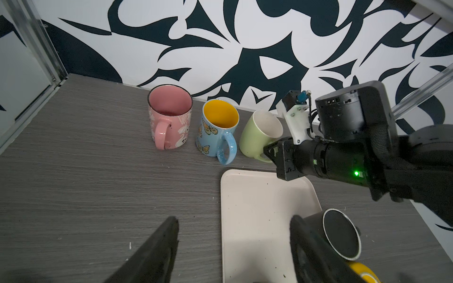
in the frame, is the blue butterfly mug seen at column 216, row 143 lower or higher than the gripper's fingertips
higher

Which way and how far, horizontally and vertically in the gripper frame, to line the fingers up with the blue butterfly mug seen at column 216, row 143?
0.033m left, 0.087m down

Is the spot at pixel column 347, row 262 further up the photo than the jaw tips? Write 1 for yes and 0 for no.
0

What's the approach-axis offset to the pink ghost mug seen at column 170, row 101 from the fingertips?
around 0.298m

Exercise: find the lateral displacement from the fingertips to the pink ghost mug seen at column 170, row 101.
0.137m left

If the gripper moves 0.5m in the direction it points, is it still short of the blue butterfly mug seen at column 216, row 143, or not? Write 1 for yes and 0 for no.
0

